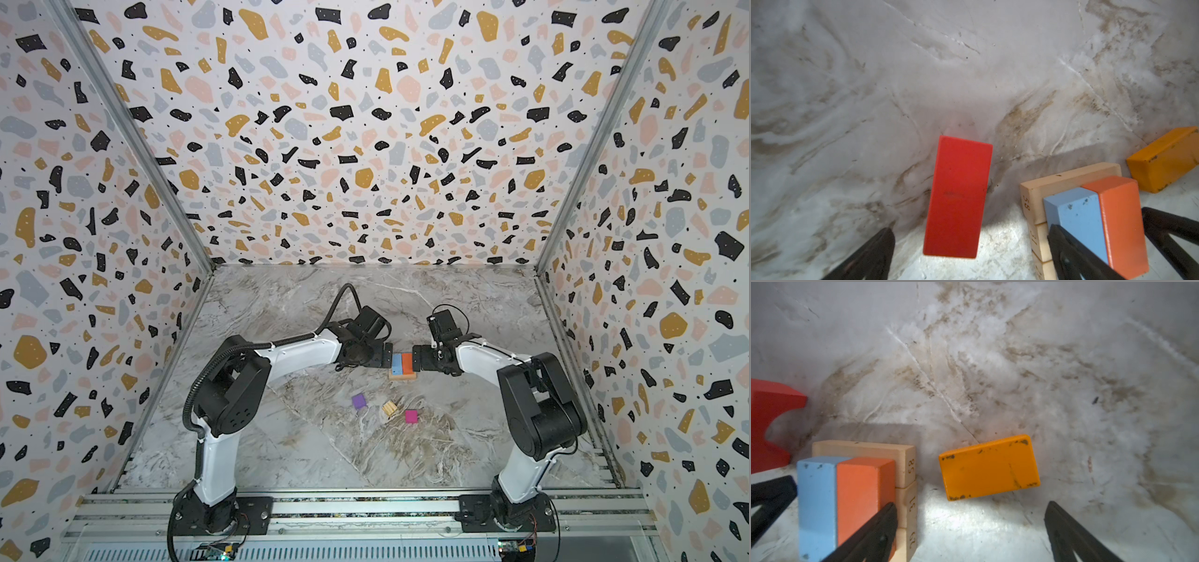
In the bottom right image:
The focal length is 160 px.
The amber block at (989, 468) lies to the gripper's right.
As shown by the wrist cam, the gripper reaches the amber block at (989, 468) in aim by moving up.
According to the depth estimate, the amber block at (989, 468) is 9.6 cm from the camera.
